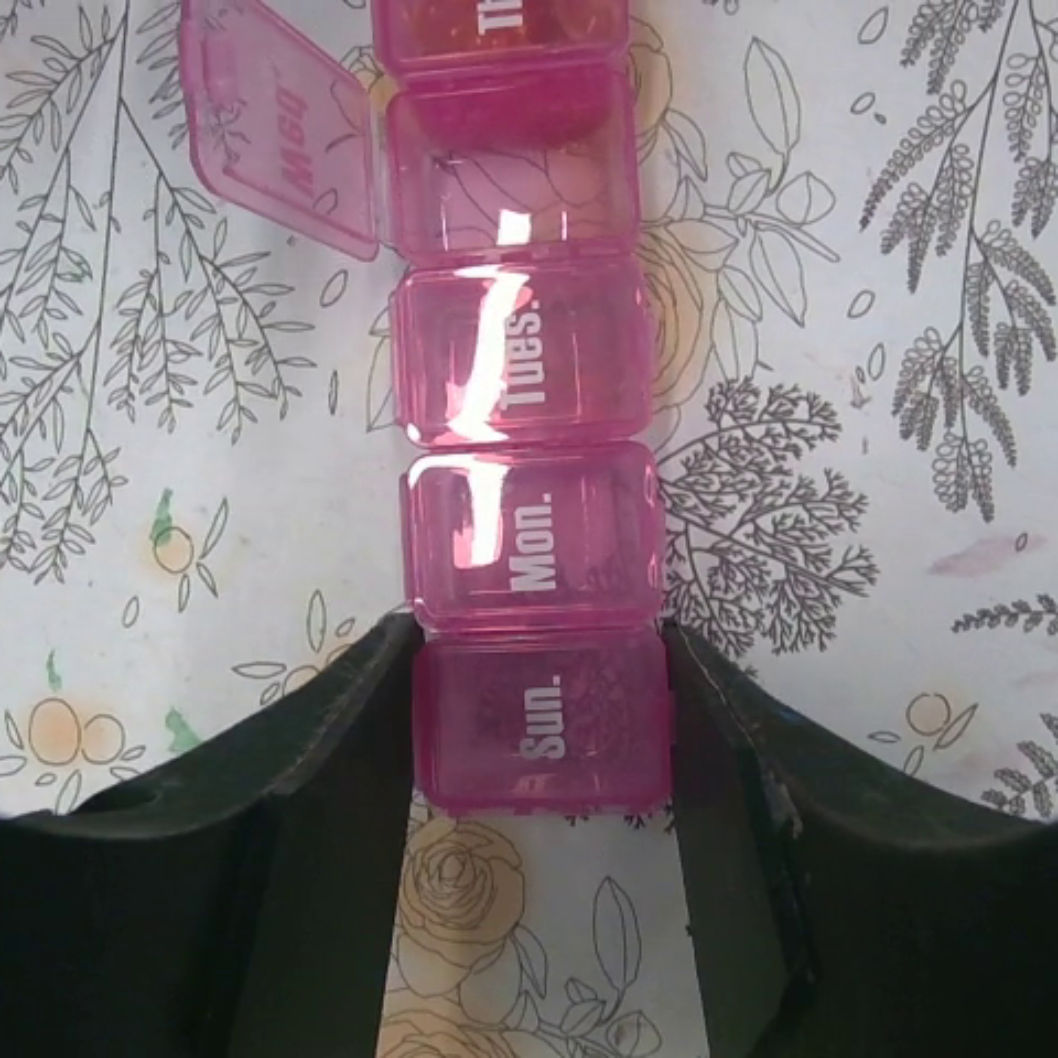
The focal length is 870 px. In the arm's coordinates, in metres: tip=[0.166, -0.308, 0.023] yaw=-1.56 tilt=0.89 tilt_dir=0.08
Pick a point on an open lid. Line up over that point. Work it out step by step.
Open lid: pixel (285, 122)
Going straight down, the gripper lands at: (543, 641)
Offset right in the picture ~ -0.035 m
Offset up in the picture ~ 0.077 m
Picture right, in the arm's axes = (cos(yaw), sin(yaw)) = (cos(-1.56), sin(-1.56)) = (0.011, -1.000)
Picture up, in the arm's axes = (-sin(yaw), cos(yaw)) = (1.000, 0.011)
Move = offset right * picture right + offset up * picture up = -0.035 * (0.011, -1.000) + 0.077 * (1.000, 0.011) = (0.077, 0.036) m
New position = tip + move = (0.166, -0.308) + (0.077, 0.036) = (0.243, -0.272) m
Distance to move = sqrt(0.077**2 + 0.036**2) = 0.085 m
Lined up already (within 0.02 m)? 0.085 >= 0.02, so no
